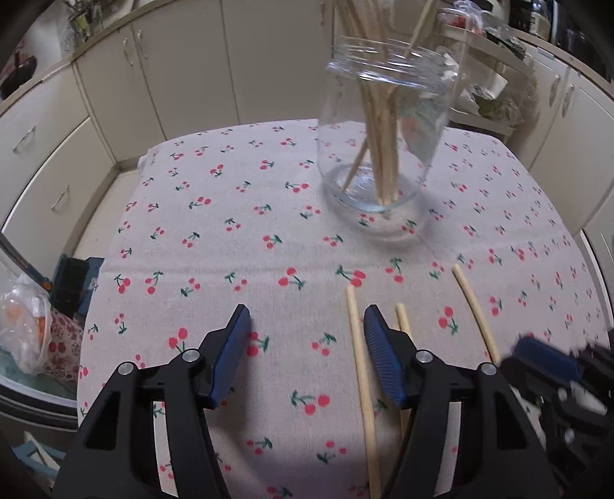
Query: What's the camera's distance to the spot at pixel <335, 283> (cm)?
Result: 13.3
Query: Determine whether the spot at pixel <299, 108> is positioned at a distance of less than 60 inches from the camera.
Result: Yes
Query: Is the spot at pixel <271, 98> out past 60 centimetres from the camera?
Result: Yes
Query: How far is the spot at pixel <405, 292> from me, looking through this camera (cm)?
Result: 12.8
